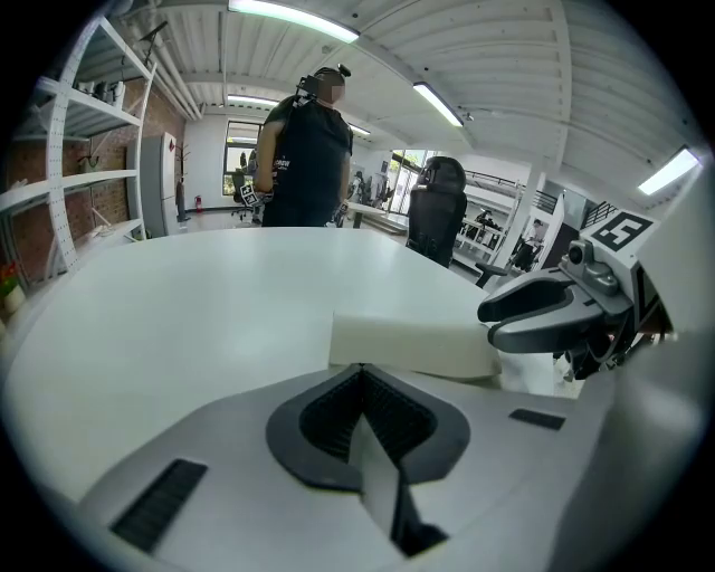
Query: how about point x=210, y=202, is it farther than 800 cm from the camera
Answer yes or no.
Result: No.
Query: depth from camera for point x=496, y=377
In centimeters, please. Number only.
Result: 13.4
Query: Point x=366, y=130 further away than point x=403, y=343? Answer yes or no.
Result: Yes.
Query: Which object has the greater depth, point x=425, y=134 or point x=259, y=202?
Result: point x=425, y=134
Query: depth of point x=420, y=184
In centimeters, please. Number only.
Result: 80.5
